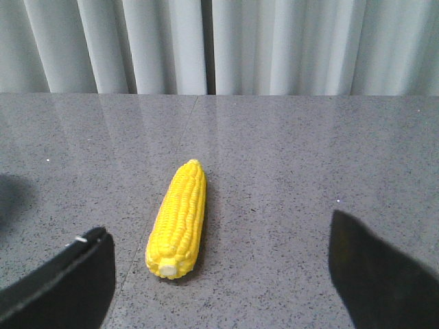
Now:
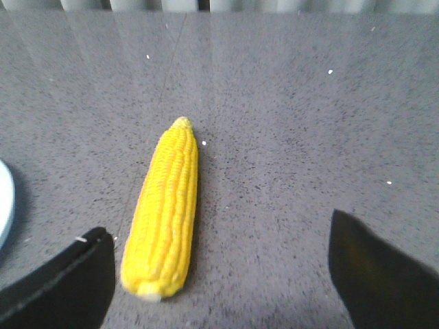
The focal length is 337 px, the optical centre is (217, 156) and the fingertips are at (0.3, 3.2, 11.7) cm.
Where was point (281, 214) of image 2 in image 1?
[272, 227]
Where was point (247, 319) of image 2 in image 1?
[244, 297]
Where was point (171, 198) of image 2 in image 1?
[185, 203]
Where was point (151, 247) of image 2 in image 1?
[170, 231]
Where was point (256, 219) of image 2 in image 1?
[252, 231]
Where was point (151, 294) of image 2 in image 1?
[169, 266]
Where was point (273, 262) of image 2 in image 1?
[265, 259]
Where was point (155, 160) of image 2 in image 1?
[173, 183]
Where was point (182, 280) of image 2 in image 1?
[193, 261]
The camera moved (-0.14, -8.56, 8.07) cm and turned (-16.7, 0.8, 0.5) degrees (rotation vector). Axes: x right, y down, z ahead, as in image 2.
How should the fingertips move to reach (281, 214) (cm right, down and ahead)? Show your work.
Match in image 1: (272, 227)
Lens distortion: small
Corrected for the turn = (272, 227) rotated by (16.7, -0.8, -0.5) degrees = (266, 127)
Disparity in y = 127 − 214 = -87 px
Pixels from centre = 127 − 156 = -29 px
Depth = (focal length × move down − pixels from centre × move ahead) ÷ disparity = (337 × (-8.56) − (-29) × 8.07) ÷ (-87) = (-2884.72 − (-234.03)) ÷ (-87) = -2650.69 ÷ (-87) = 30.5 cm
Right of the camera = (x − centre x) × depth ÷ focal length = (281 − 217) × 30.5 ÷ 337 = 5.8 cm
Down from the camera = (y − centre y) × depth ÷ focal length = (214 − 156) × 30.5 ÷ 337 = 5.2 cm
From the fingertips = (right, down, depth) − fingertips = (5.8, 5.2, 30.5) − (0.3, 3.2, 11.7) = (5.5, 2.0, 18.8) cm
Between the fingers? no
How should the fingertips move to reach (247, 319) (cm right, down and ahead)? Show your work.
Match in image 1: (244, 297)
Lens distortion: small
Corrected for the turn = (244, 297) rotated by (16.7, -0.8, -0.5) degrees = (238, 191)
Disparity in y = 191 − 319 = -128 px
Pixels from centre = 191 − 156 = 35 px
Depth = (focal length × move down − pixels from centre × move ahead) ÷ disparity = (337 × (-8.56) − 35 × 8.07) ÷ (-128) = (-2884.72 − 282.45) ÷ (-128) = -3167.17 ÷ (-128) = 24.7 cm
Right of the camera = (x − centre x) × depth ÷ focal length = (247 − 217) × 24.7 ÷ 337 = 2.2 cm
Down from the camera = (y − centre y) × depth ÷ focal length = (319 − 156) × 24.7 ÷ 337 = 11.9 cm
From the fingertips = (right, down, depth) − fingertips = (2.2, 11.9, 24.7) − (0.3, 3.2, 11.7) = (1.9, 8.7, 13.0) cm
Between the fingers? no
